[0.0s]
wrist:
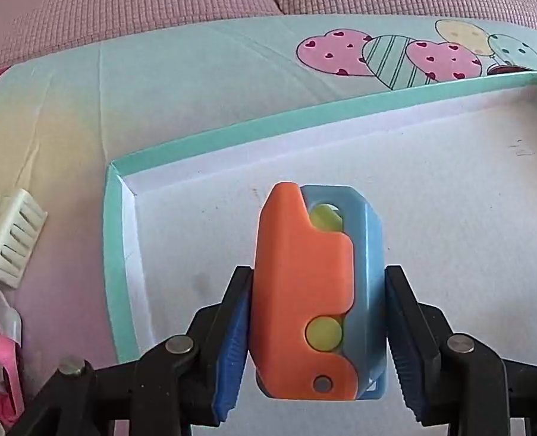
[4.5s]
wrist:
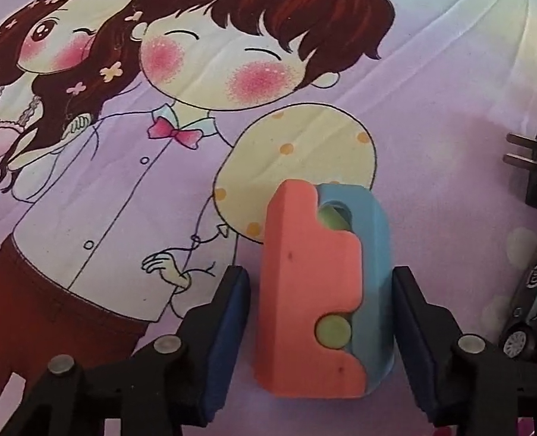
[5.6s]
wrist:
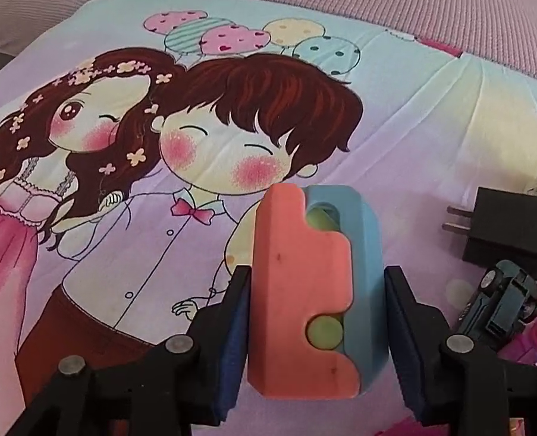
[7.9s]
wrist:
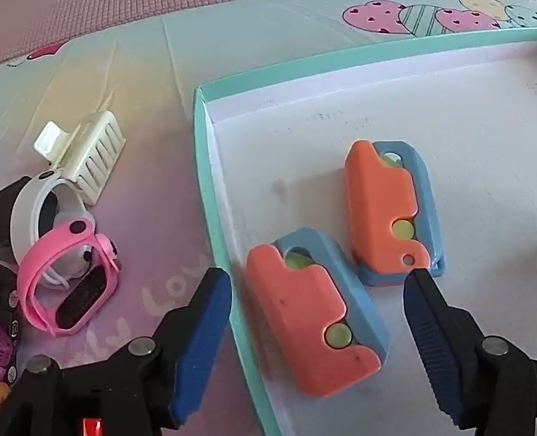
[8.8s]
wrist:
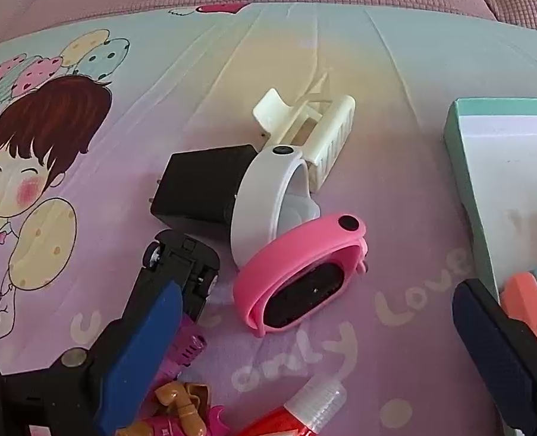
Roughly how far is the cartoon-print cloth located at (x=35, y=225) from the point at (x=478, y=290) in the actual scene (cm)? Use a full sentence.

The vector from the cartoon-print cloth located at (x=35, y=225) to the point at (x=478, y=290) has a length of 25.3 centimetres.

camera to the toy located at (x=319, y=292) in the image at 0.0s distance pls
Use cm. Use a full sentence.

In camera coordinates, the toy located at (x=319, y=292) in the image at 0.0s has a depth of 10.1 centimetres.

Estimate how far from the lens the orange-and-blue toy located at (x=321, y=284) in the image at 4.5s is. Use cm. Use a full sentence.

Along the camera's viewing axis, the orange-and-blue toy located at (x=321, y=284) in the image at 4.5s is 10.4 centimetres out.

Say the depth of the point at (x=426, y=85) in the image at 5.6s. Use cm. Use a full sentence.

The distance between the lens and the point at (x=426, y=85) in the image at 5.6s is 26.2 centimetres.

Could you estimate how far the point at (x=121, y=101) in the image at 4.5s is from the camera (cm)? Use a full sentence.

Seen from the camera, the point at (x=121, y=101) in the image at 4.5s lies at a depth of 16.2 centimetres.

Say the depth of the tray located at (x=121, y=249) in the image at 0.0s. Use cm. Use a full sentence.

The distance between the lens and the tray located at (x=121, y=249) in the image at 0.0s is 15.6 centimetres.

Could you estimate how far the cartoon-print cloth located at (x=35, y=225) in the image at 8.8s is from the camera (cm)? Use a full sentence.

Judging by eye, the cartoon-print cloth located at (x=35, y=225) in the image at 8.8s is 21.5 centimetres from the camera.

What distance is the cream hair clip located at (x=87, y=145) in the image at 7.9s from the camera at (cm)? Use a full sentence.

From where the picture was taken, the cream hair clip located at (x=87, y=145) in the image at 7.9s is about 18.8 centimetres away.

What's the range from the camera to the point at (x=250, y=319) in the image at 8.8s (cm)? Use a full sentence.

The camera depth at the point at (x=250, y=319) in the image at 8.8s is 14.8 centimetres.

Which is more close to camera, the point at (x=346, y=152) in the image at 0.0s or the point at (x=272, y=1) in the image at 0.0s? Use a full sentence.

Between the point at (x=346, y=152) in the image at 0.0s and the point at (x=272, y=1) in the image at 0.0s, the one more in the foreground is the point at (x=346, y=152) in the image at 0.0s.

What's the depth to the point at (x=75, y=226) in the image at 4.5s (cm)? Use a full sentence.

Measured from the camera, the point at (x=75, y=226) in the image at 4.5s is 13.7 centimetres away.

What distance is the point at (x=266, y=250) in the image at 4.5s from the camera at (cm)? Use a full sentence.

The camera is separated from the point at (x=266, y=250) in the image at 4.5s by 11.3 centimetres.

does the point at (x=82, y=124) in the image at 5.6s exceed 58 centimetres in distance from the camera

no

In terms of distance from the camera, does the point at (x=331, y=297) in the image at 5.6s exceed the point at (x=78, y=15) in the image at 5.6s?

no

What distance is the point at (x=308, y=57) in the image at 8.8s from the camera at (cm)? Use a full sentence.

The camera is separated from the point at (x=308, y=57) in the image at 8.8s by 24.8 centimetres.

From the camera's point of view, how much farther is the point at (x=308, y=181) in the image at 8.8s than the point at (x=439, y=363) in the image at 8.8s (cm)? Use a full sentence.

The difference in camera distance, the point at (x=308, y=181) in the image at 8.8s minus the point at (x=439, y=363) in the image at 8.8s, is 4.0 centimetres.

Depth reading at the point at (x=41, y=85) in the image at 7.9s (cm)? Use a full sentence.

The point at (x=41, y=85) in the image at 7.9s appears at a camera distance of 26.6 centimetres.

